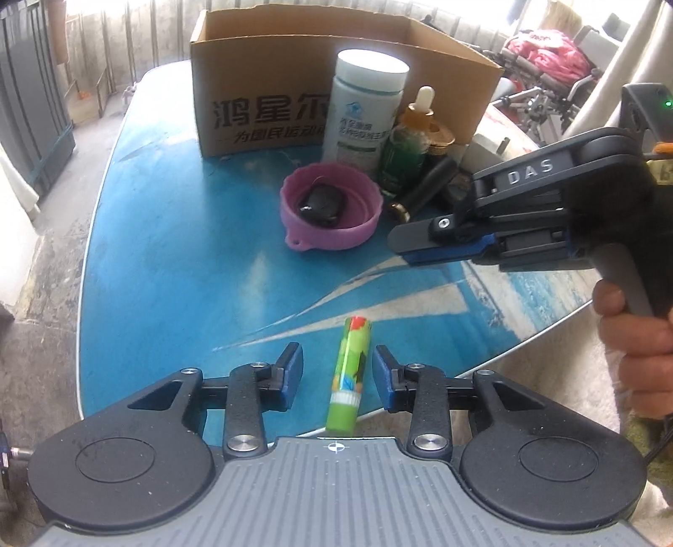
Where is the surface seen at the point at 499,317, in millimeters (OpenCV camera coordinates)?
(114, 28, 201)

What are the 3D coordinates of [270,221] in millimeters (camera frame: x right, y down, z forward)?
(-47, -39, 215)

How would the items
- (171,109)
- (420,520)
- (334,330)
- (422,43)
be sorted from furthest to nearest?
(422,43) > (171,109) > (334,330) > (420,520)

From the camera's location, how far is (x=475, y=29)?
4.047ft

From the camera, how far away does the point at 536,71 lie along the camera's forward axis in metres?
0.868

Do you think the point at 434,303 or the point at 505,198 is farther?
the point at 434,303

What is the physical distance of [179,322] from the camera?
0.164m

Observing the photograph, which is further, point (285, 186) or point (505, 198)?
point (285, 186)

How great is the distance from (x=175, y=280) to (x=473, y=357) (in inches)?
7.57

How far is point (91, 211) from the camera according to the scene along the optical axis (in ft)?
2.405

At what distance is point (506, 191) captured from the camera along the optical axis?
10.7 cm

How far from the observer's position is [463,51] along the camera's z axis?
0.278 m

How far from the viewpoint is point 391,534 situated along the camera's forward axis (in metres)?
0.038

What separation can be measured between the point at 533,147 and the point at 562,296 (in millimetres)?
287

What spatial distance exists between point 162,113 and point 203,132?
0.130m

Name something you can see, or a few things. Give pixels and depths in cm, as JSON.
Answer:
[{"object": "white bottle", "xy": [366, 105], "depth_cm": 18.6}, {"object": "cardboard box", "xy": [261, 110], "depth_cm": 22.4}, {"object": "blue table", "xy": [168, 253], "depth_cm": 18.8}, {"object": "green tube", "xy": [350, 375], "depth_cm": 14.4}, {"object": "pink bowl", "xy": [336, 238], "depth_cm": 19.2}]

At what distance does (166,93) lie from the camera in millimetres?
316

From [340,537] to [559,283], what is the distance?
282 millimetres
